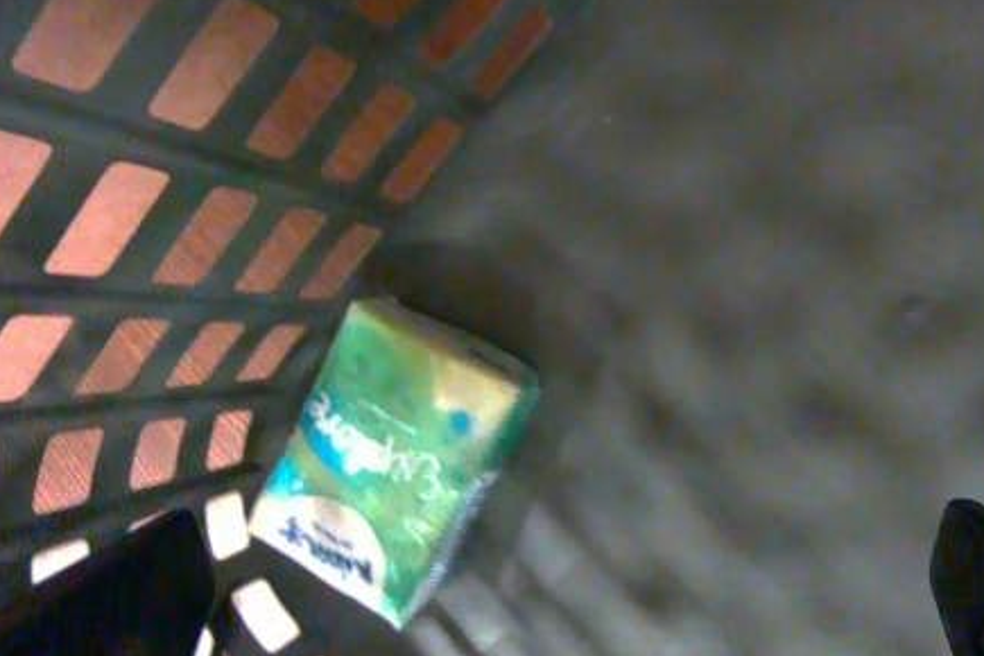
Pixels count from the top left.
sideways move to the packet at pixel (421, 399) (inches; use signs: + is right):
-1.5
the packet range from camera (inches):
7.4
